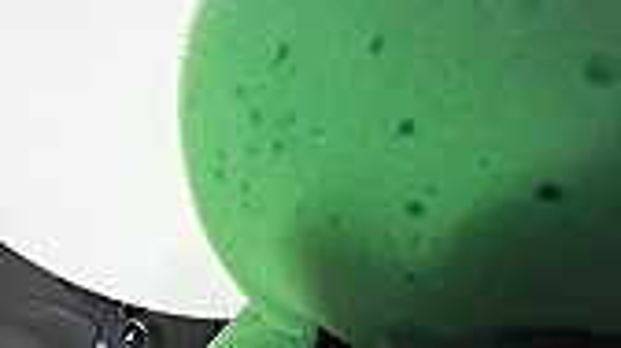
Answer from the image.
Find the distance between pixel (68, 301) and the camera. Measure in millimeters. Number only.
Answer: 893
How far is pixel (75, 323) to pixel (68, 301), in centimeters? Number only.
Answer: 8.4
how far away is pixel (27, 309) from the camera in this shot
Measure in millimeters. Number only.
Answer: 827
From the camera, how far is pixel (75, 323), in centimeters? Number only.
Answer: 84.3
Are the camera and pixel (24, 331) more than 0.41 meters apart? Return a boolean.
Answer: True
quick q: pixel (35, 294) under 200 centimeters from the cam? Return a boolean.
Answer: True
